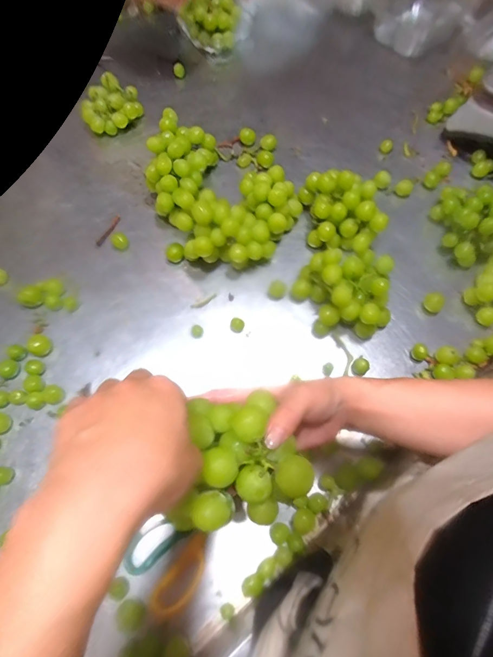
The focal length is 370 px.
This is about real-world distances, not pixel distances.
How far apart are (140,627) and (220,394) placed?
0.909 feet

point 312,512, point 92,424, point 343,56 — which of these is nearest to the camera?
point 92,424

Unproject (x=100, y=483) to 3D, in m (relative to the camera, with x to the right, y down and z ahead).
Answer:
(-0.064, 0.068, 0.160)

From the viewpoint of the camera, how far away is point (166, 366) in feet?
1.63

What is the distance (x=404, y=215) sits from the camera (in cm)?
60.8

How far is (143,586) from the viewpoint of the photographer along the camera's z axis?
0.39 m

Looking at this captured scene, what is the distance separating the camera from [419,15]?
0.85 metres

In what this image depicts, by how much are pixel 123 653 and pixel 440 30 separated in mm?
1280

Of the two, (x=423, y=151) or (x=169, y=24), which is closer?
(x=423, y=151)

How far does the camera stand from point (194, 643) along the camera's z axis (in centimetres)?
37.8

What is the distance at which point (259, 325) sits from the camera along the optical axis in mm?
529

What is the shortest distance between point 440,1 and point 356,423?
3.268 feet

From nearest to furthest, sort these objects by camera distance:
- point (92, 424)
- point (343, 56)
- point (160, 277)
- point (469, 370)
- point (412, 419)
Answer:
1. point (92, 424)
2. point (412, 419)
3. point (469, 370)
4. point (160, 277)
5. point (343, 56)

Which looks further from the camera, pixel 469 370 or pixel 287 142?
pixel 287 142

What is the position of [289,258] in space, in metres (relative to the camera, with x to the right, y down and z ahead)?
(0.069, -0.112, 0.584)

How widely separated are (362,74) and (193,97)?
338mm

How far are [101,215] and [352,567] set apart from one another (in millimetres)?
596

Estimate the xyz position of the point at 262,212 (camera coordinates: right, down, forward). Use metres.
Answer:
(0.024, -0.174, 0.551)

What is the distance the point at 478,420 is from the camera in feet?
1.02

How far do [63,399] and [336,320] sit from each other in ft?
1.24

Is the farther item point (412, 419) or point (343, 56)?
point (343, 56)

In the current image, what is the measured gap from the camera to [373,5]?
2.419 ft

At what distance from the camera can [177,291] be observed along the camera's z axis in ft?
1.82
